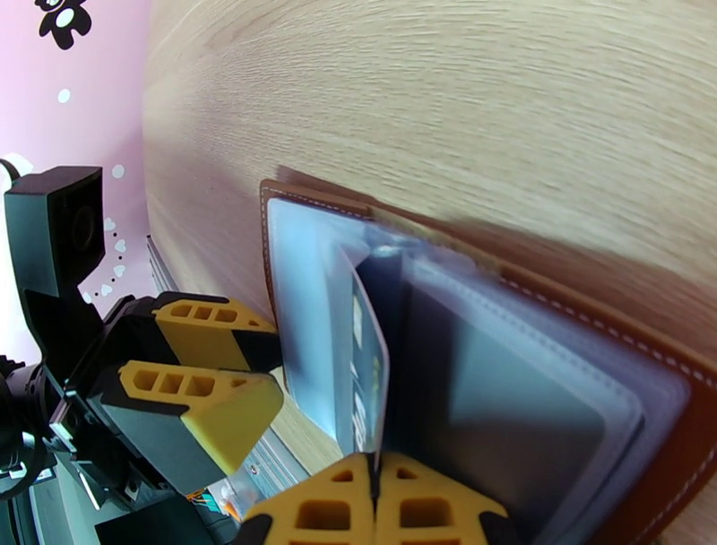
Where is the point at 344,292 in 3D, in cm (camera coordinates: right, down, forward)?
(-0.8, 0.3, 11.0)

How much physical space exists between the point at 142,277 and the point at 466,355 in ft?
2.204

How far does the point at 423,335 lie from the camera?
8.7 centimetres

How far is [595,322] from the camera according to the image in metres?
0.061

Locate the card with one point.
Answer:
(369, 376)

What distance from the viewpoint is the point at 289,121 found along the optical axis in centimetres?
12.3

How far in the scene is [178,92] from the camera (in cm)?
23.5

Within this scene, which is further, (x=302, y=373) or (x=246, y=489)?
(x=246, y=489)

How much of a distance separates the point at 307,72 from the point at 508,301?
0.310 ft

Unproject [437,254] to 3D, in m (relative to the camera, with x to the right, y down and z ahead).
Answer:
(0.014, -0.006, 0.085)

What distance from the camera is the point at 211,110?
18.2 cm

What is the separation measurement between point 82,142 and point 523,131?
2.065 feet

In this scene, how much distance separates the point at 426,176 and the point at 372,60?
1.40 inches

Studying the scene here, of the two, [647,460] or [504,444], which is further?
[504,444]

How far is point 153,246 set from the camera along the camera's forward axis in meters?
0.494

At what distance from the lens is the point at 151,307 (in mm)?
159

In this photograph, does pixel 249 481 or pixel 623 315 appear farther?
pixel 249 481

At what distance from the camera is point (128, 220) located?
0.528 m
